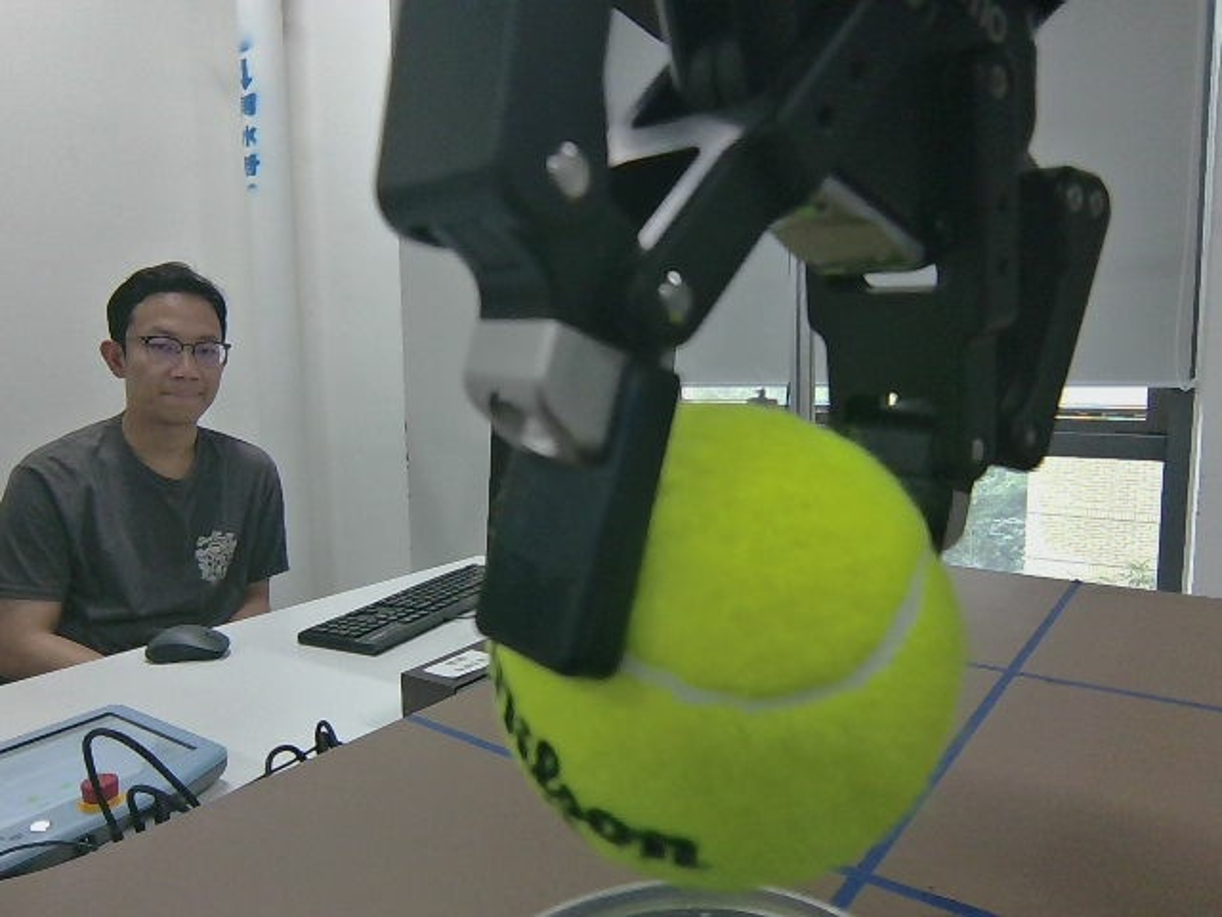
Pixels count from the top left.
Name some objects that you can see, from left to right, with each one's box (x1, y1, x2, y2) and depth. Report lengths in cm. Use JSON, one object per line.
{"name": "black computer mouse", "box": [145, 625, 229, 663], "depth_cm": 118.3}
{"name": "black keyboard", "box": [298, 564, 485, 655], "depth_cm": 134.1}
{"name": "black box", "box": [401, 640, 489, 716], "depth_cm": 93.0}

